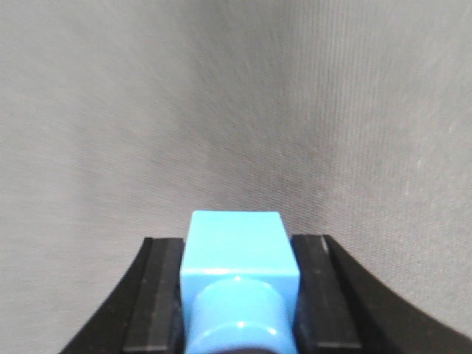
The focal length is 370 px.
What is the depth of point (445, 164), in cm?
19.4
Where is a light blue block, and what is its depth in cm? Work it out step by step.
Pixel: (240, 274)
Opposite edges: (181, 282), (299, 282)
Size in pixels = 299 - 181 = 118 px
True size: about 2.8 cm
Depth = focal length * true size / size in pixels = 370 * 2.8 / 118 = 8.8 cm
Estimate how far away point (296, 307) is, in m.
0.088
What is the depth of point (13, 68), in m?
0.189
